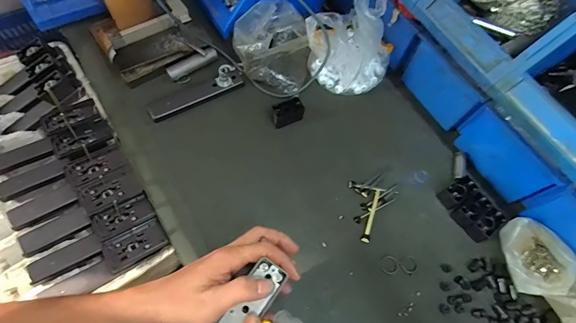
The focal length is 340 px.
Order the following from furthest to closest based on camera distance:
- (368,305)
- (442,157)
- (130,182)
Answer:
1. (442,157)
2. (130,182)
3. (368,305)

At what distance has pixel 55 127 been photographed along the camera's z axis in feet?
1.767

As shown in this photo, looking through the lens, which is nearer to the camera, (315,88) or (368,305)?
(368,305)

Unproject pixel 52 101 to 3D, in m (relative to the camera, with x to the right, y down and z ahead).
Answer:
(-0.418, -0.107, 0.595)

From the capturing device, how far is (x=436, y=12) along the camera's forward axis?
45.4 centimetres

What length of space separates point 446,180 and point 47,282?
0.627m

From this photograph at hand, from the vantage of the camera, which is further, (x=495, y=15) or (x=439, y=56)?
(x=439, y=56)

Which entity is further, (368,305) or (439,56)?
(439,56)

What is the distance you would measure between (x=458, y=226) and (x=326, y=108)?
292 millimetres

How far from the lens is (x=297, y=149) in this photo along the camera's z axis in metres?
0.565

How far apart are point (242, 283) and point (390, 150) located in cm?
36.0

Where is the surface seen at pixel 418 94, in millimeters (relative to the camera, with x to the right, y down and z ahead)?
(237, -121, 607)

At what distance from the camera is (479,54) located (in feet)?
1.384

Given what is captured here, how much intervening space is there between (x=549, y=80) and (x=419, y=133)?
19.1 cm

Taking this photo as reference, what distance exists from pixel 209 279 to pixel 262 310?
61 millimetres

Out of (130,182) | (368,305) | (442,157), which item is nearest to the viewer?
(368,305)

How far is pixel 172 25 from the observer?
60.9 cm

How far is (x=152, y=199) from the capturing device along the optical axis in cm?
50.4

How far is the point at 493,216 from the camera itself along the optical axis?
0.509 metres

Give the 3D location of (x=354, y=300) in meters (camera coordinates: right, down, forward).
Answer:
(0.091, 0.191, 0.458)

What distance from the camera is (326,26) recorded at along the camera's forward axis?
0.592 metres

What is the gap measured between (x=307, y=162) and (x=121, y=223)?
29.9 centimetres

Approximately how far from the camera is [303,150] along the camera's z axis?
0.566 meters
